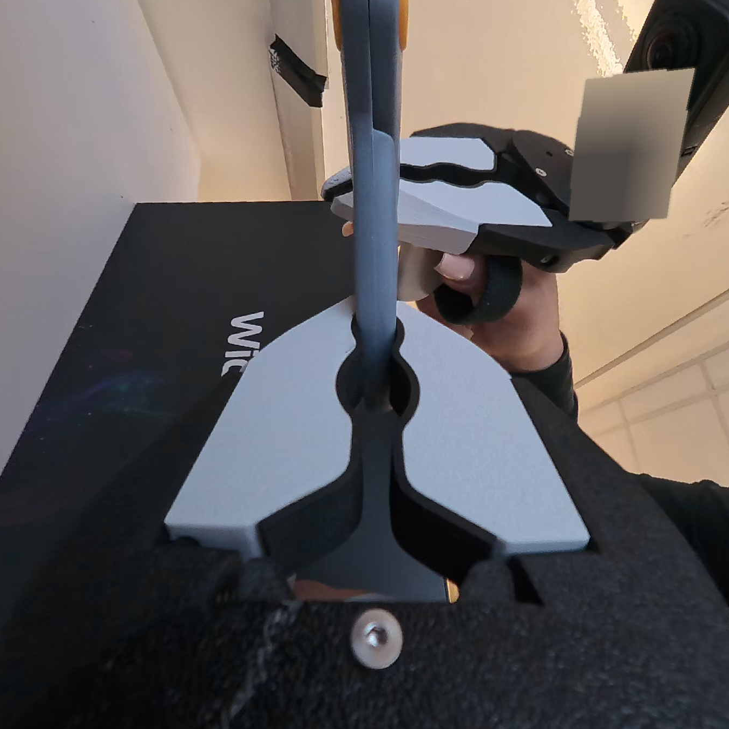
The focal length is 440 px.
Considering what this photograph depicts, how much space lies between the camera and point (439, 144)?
0.628 ft

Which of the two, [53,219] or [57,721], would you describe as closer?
[57,721]

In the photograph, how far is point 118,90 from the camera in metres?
0.420

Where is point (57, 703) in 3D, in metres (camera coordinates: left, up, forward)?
(0.031, -0.034, 0.048)

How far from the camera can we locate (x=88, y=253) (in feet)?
1.212

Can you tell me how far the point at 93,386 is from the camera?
1.047 ft

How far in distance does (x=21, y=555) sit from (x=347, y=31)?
0.302 m

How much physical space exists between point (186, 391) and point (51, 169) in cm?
19.3

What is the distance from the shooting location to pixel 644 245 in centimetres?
98.2

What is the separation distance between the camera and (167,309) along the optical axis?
36.6cm

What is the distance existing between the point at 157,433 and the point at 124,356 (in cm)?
7.6

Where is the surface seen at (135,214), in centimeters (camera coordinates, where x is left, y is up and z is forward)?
(23.4, 15.6, 44.5)

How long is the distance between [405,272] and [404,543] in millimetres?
137

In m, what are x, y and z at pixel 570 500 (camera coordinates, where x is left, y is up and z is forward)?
(-0.033, -0.021, 0.070)

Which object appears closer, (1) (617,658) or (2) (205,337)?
(1) (617,658)

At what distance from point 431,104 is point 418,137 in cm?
50.2

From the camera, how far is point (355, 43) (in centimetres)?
8.2

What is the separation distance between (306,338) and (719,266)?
1.384 m

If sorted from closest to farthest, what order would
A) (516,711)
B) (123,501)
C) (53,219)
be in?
(516,711) → (123,501) → (53,219)

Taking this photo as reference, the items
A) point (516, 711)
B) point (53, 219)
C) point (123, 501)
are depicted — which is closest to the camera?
point (516, 711)

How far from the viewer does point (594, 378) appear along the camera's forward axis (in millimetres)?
1992

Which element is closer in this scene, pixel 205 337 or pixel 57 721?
pixel 57 721

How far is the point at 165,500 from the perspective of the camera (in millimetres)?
70
